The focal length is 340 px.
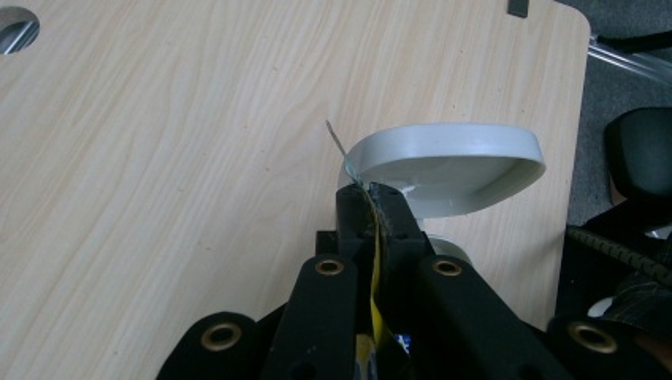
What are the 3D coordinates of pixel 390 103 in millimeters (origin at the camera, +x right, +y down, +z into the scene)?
(51, -78, 313)

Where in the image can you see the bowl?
(452,162)

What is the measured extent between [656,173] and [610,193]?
0.938 metres

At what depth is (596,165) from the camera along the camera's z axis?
1055 millimetres

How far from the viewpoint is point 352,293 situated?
0.064m

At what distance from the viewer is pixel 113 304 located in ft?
0.800

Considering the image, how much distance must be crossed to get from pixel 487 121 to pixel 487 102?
0.066 ft

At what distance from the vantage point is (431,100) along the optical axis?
0.319 metres

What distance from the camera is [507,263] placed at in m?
0.284

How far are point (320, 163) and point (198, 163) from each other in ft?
0.327

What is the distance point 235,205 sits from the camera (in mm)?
273

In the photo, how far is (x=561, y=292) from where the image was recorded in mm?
304

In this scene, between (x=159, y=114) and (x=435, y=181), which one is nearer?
(x=435, y=181)

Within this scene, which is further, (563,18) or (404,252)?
(563,18)

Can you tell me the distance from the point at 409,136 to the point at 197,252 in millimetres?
209

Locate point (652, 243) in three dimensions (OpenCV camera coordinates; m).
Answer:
(0.366, 0.062, 0.392)

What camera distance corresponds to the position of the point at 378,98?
0.313m

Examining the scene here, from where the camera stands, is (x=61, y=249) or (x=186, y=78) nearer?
(x=61, y=249)
